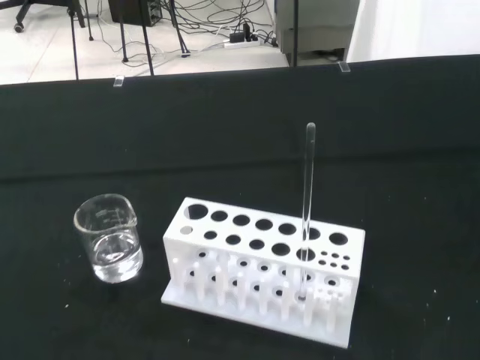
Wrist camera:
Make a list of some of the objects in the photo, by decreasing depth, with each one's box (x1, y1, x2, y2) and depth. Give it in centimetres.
- white power strip: [224, 40, 261, 50], 285.4 cm
- glass beaker: [74, 194, 143, 283], 60.0 cm
- white test tube rack: [161, 197, 364, 348], 53.5 cm
- glass stirring rod: [300, 122, 316, 298], 42.2 cm

